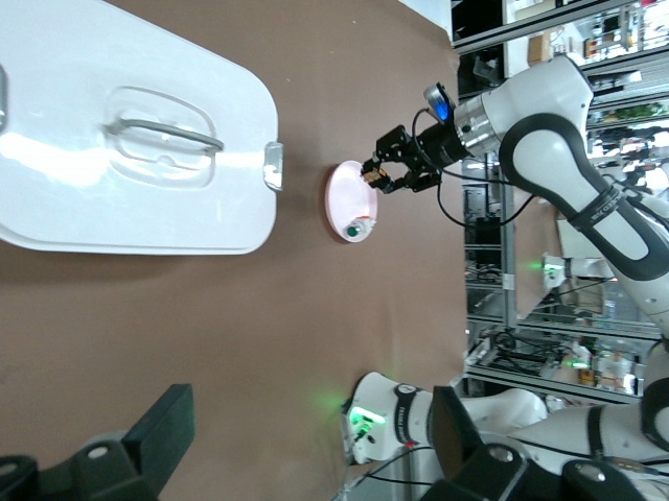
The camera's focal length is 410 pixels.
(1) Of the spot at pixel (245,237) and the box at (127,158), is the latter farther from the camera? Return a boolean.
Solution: false
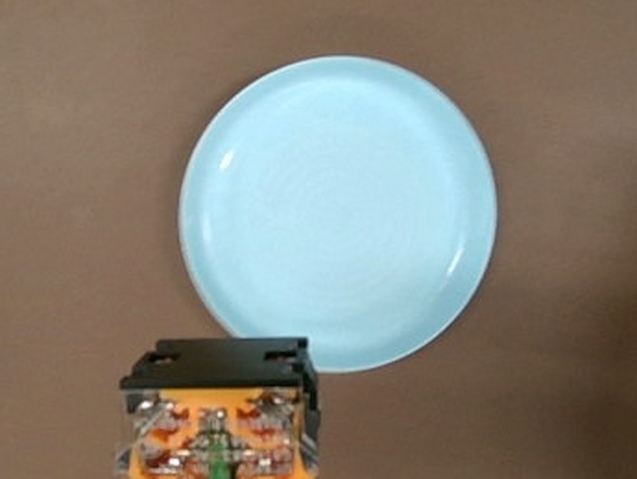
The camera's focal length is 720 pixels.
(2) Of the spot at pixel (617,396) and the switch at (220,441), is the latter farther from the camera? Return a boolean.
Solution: false
